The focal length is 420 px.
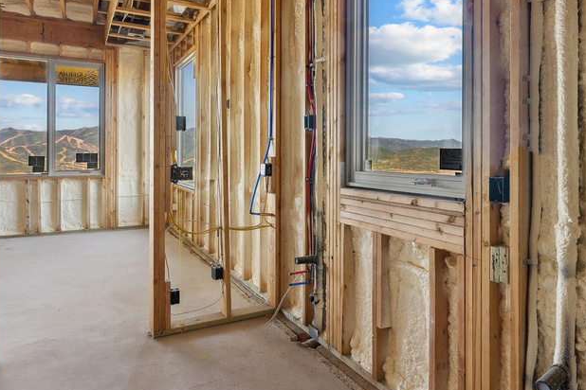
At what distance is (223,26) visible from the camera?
2786mm

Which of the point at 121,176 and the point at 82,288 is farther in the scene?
the point at 121,176

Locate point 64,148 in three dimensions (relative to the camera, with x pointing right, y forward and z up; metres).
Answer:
(-3.29, 6.16, 0.70)

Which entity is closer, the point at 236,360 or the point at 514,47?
the point at 514,47

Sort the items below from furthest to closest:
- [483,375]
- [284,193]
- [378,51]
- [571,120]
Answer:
[284,193] > [378,51] > [483,375] > [571,120]

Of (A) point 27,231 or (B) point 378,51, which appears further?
(A) point 27,231

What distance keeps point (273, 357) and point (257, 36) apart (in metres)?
2.33

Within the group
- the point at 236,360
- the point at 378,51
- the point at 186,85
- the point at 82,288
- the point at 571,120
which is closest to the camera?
the point at 571,120

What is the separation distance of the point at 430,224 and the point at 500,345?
505 mm

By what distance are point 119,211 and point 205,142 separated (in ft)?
7.81

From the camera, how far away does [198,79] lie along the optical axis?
504cm

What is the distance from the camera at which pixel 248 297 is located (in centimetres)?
353

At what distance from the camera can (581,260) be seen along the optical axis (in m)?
1.32

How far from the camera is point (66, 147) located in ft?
20.3

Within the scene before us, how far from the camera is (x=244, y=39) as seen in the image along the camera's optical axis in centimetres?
346

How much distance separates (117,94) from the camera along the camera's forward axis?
6.31 meters

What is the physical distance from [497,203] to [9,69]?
21.4 ft

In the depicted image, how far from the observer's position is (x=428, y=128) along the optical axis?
74.2 inches

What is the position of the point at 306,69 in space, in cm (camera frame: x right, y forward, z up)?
(9, 262, 81)

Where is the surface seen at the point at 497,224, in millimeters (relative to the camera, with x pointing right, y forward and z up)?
(748, 1524, -104)

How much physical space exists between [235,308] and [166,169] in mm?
1220

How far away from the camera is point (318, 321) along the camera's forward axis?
8.88ft

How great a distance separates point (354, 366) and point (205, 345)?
0.92 metres
